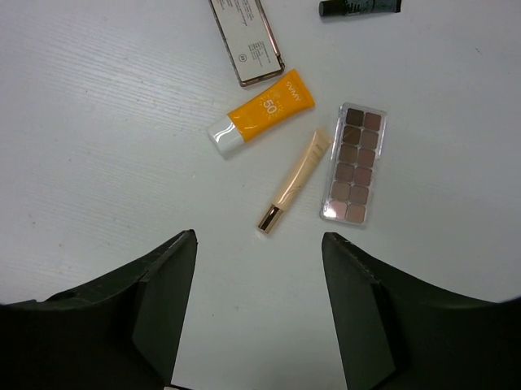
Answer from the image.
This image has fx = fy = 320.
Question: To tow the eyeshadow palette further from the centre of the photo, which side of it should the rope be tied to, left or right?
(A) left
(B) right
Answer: (B) right

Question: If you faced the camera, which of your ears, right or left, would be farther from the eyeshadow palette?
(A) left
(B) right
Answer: (B) right

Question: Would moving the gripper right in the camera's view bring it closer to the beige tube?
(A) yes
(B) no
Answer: (A) yes

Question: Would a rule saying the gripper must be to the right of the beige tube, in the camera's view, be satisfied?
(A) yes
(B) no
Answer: (B) no

